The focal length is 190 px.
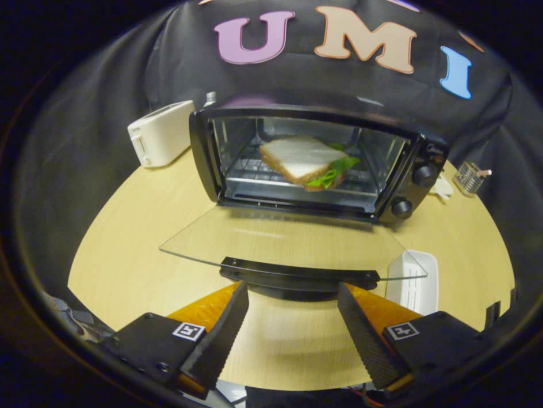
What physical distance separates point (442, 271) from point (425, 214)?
0.158 m

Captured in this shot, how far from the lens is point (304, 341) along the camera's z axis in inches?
6.11

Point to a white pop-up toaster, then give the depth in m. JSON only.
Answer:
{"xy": [159, 135], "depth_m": 0.385}

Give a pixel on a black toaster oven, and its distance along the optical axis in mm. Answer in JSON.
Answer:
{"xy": [416, 164], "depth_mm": 180}

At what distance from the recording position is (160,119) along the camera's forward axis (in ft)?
1.180

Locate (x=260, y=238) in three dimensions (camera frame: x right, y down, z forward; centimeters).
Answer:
(-1.8, 5.8, 27.8)

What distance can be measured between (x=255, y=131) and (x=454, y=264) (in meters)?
0.519

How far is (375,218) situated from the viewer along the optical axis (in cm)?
26.2

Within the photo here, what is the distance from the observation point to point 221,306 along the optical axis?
0.329 ft

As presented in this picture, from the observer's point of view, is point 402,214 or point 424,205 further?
point 424,205

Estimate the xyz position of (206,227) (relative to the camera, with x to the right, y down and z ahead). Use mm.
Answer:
(-108, 43, 295)

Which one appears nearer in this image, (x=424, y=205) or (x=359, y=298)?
(x=359, y=298)

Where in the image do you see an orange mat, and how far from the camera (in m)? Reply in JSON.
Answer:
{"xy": [202, 311], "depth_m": 0.092}

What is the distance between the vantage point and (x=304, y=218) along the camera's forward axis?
30.6 cm

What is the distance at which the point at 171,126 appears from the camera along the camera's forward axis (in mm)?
410

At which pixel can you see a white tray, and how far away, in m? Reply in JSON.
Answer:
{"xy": [416, 284], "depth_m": 0.190}

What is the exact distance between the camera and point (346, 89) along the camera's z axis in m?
0.497

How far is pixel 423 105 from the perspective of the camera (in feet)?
1.413

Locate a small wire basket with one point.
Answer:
(469,176)

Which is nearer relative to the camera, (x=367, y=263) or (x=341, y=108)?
(x=341, y=108)

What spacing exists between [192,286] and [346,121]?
29.8 centimetres

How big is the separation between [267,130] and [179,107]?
0.902 ft
